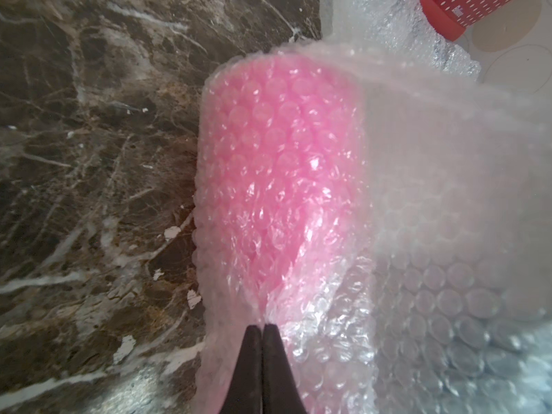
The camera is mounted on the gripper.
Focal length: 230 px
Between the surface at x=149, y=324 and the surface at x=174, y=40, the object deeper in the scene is the surface at x=174, y=40.
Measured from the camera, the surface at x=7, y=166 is 9.4 centimeters away.
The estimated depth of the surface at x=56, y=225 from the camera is 10.2 centimeters.
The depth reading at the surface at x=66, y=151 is 10.7 centimeters.
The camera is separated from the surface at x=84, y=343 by 10.3 centimeters.
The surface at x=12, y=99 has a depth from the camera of 9.7 centimeters.
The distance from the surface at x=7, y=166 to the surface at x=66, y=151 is 2.2 centimeters.
